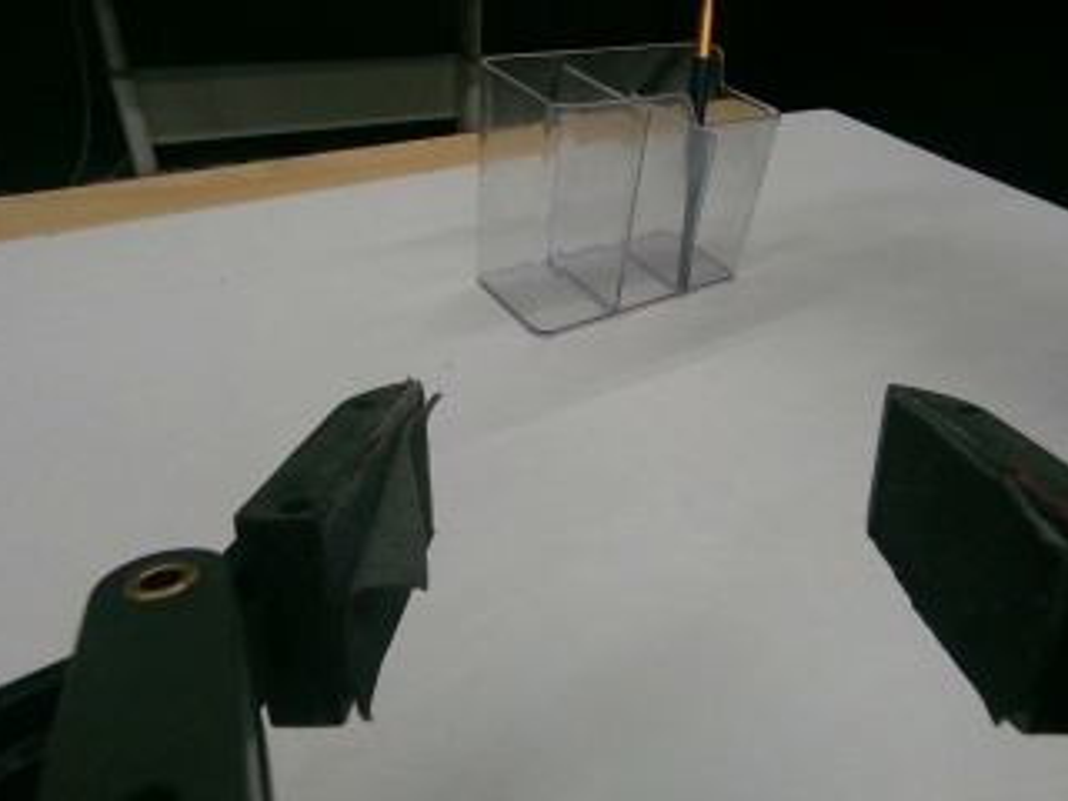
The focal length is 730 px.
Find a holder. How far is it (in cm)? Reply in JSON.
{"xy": [619, 188], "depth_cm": 29.6}
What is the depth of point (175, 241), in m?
0.35
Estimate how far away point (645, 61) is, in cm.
34.0
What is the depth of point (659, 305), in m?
0.35
